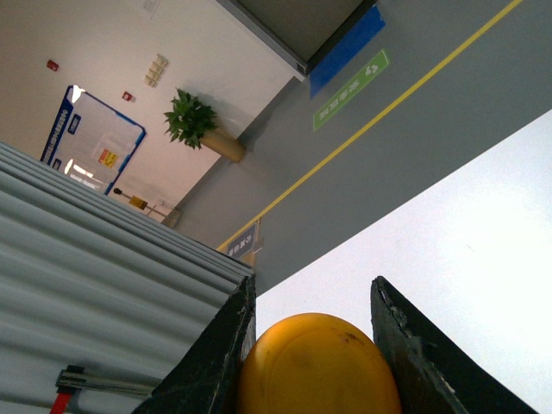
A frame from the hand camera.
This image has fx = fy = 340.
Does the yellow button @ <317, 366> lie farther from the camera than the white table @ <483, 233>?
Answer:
no
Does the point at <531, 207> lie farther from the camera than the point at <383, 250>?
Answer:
no
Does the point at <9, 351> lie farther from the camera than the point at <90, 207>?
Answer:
no
